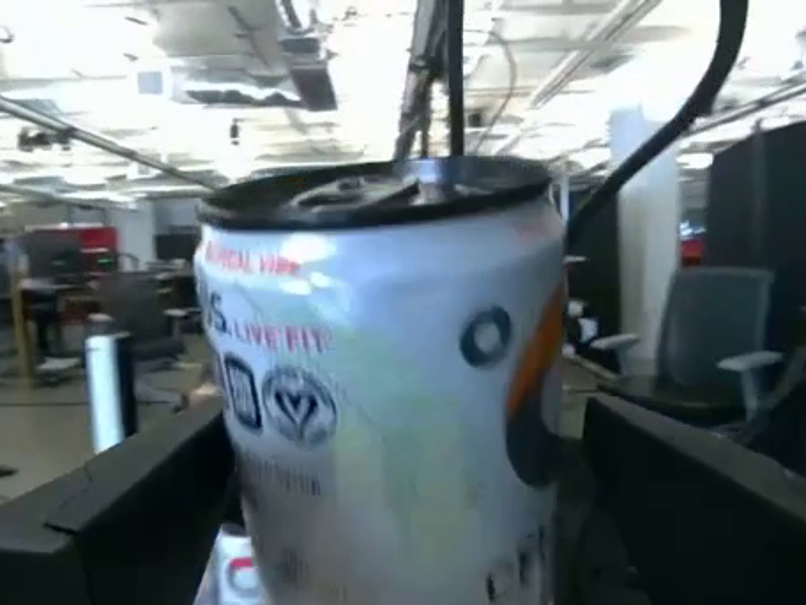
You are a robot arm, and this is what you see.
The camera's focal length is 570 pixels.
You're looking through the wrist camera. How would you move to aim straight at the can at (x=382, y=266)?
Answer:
left: 8mm / up: 38mm
